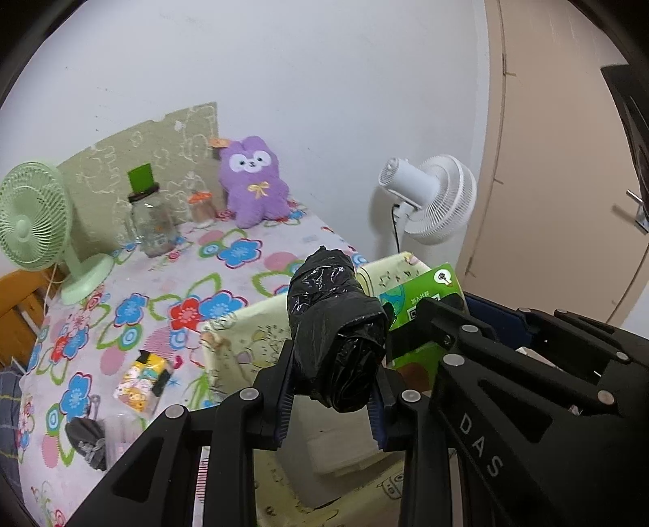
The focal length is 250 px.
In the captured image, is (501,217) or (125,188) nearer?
(125,188)

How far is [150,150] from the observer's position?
15.74 inches

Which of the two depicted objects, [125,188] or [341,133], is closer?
[125,188]

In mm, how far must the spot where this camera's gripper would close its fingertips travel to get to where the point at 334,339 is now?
54

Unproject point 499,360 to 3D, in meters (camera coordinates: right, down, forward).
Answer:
(0.054, 0.024, 0.061)

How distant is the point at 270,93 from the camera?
456 mm

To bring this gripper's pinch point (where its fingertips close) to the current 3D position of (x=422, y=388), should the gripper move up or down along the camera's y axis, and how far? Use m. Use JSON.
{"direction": "down", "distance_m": 0.035}

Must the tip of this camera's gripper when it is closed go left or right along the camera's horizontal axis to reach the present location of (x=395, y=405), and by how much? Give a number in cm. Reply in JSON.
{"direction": "right", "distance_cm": 2.2}

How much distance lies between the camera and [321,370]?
3.10 inches

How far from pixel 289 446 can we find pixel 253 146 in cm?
55.5

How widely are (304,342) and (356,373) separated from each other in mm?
22

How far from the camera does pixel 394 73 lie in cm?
53.1

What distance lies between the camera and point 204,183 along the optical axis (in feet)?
1.70

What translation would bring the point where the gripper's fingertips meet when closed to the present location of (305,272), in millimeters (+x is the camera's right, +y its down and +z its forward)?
(-12, -41, 10)

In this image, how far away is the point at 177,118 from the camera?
0.39 meters

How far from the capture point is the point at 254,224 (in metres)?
0.49

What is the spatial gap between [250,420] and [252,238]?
42.3cm

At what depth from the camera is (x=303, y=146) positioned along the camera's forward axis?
1.903ft

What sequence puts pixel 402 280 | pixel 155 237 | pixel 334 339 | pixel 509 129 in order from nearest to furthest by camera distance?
pixel 334 339
pixel 402 280
pixel 155 237
pixel 509 129

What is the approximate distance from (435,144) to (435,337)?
0.91m

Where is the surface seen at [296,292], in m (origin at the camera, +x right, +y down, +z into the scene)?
(-0.017, 0.005, 0.135)

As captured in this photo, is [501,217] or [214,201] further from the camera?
[501,217]

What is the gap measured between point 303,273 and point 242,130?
0.53 m

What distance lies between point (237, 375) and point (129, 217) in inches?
21.70

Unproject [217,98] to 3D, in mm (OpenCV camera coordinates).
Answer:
(-248, -419, 409)

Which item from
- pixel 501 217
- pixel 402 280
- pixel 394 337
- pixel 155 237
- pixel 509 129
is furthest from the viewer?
pixel 501 217

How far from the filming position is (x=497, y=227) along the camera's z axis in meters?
0.91
